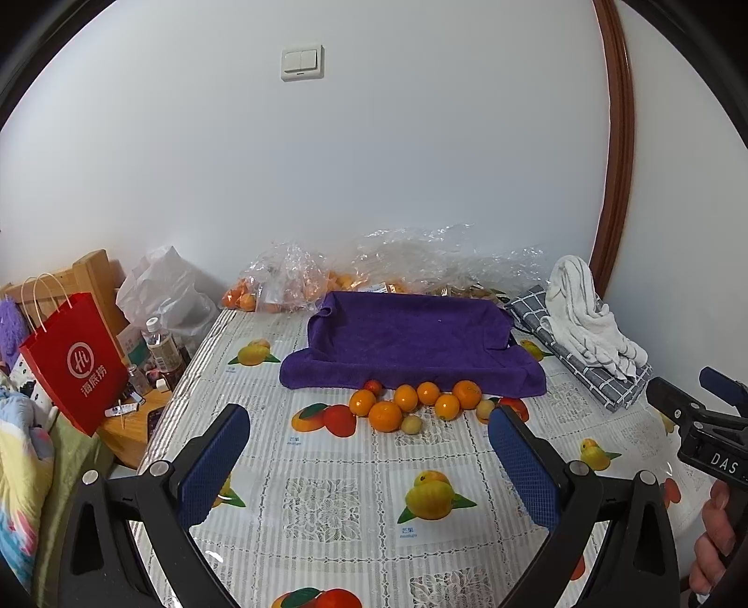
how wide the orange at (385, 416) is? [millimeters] 39
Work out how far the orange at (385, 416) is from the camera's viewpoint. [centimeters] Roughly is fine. 33
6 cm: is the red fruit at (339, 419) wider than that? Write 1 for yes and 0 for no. 0
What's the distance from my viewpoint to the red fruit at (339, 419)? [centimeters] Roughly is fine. 35
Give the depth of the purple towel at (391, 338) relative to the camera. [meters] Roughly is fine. 0.49
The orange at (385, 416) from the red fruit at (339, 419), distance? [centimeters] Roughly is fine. 6
